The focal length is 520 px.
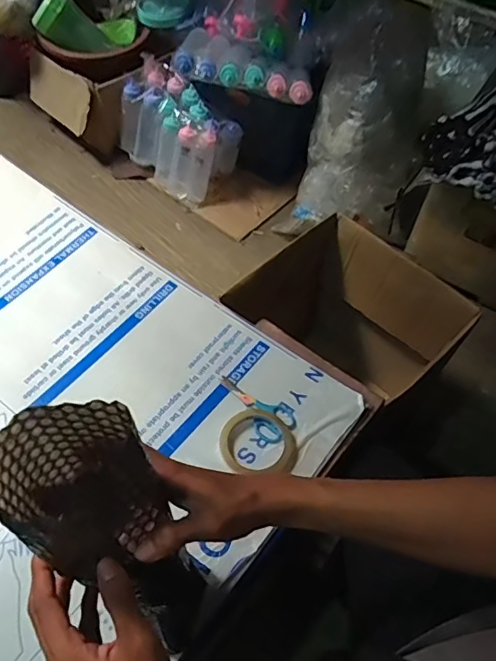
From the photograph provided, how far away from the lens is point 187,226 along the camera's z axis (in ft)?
5.074

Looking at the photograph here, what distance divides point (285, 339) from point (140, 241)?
884 millimetres

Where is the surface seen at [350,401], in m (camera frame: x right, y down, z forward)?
(0.143, 0.103, 0.733)

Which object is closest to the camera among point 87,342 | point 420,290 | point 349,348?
point 87,342

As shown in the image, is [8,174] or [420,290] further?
[420,290]

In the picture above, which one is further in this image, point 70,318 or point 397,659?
point 70,318

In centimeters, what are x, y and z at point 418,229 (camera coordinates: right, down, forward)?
(44.3, -25.7, 142.0)

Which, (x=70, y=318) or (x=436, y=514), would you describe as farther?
(x=70, y=318)

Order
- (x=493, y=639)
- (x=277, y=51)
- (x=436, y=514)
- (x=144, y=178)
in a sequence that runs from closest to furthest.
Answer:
(x=436, y=514), (x=493, y=639), (x=277, y=51), (x=144, y=178)

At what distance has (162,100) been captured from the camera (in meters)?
1.531

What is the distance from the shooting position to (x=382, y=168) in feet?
4.576

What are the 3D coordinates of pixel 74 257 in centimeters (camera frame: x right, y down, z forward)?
(-28.7, -11.6, 85.7)

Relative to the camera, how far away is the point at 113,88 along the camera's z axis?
59.33 inches

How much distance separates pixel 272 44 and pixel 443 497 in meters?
1.344

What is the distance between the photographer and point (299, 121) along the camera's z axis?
1.420m

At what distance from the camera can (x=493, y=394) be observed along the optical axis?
4.605ft

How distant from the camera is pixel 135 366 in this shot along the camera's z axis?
0.741 metres

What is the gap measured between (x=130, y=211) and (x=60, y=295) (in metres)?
0.839

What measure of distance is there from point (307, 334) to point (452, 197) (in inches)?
18.76

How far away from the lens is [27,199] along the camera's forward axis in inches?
35.75

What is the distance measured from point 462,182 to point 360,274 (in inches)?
13.09

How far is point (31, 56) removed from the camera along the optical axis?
1602mm

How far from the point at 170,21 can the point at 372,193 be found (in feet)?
2.483
